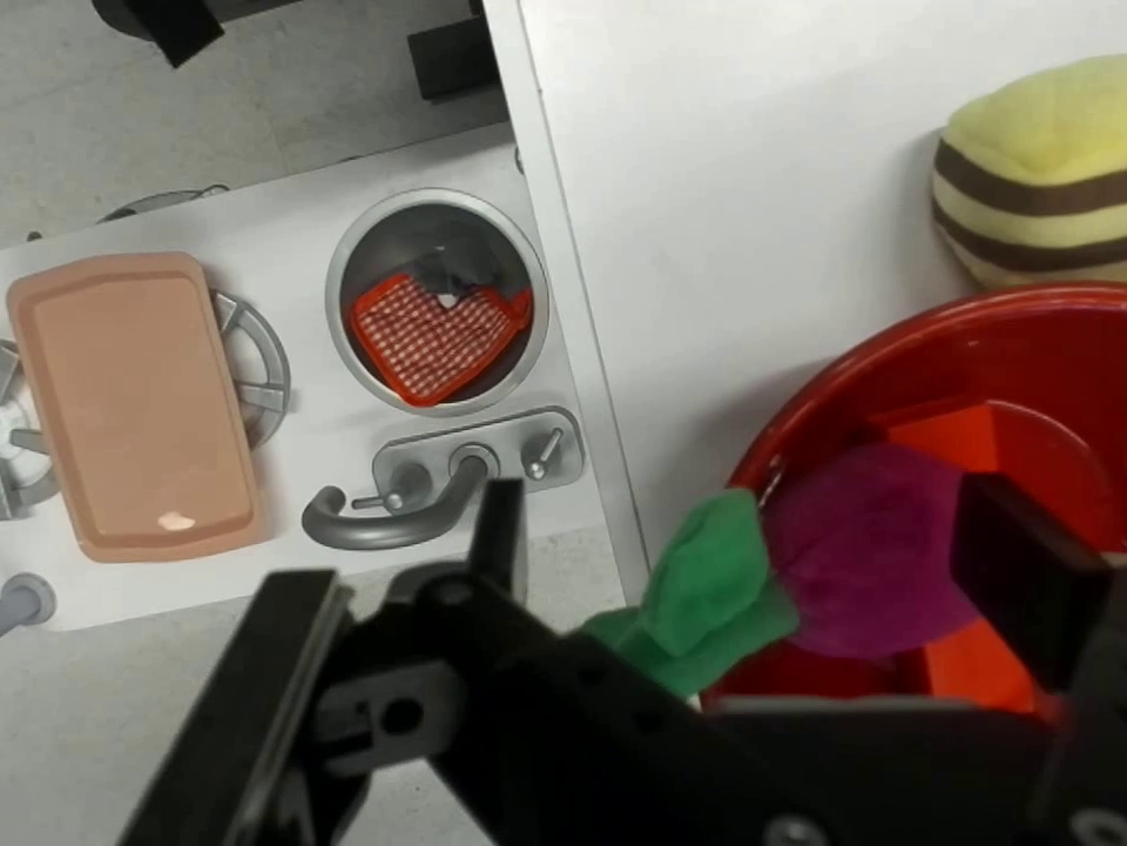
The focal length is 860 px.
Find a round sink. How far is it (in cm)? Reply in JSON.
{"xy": [342, 304], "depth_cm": 62.4}
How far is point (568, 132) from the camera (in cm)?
22.7
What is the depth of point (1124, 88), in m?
0.18
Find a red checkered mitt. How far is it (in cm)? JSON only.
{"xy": [434, 336], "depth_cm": 63.4}
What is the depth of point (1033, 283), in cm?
18.0
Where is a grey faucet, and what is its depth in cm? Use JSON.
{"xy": [395, 518], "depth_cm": 50.2}
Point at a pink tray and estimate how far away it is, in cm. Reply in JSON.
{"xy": [134, 410], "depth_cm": 62.8}
